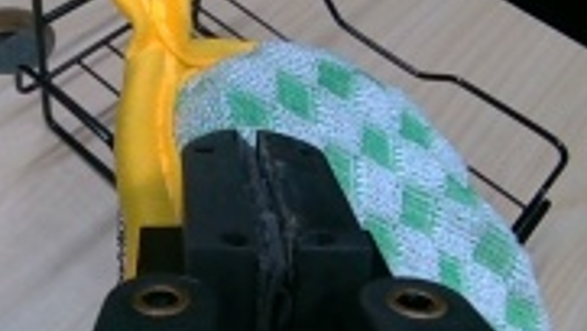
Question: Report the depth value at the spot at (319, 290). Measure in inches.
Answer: approx. 3.2 inches

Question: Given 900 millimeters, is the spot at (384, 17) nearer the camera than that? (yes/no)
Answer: yes

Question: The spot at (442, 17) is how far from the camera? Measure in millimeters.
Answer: approx. 442 millimeters

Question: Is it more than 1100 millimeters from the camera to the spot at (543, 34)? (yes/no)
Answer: no

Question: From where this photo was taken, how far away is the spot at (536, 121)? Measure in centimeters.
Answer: approx. 40.6 centimeters

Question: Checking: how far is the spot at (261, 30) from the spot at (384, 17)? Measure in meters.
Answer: approx. 0.079 meters

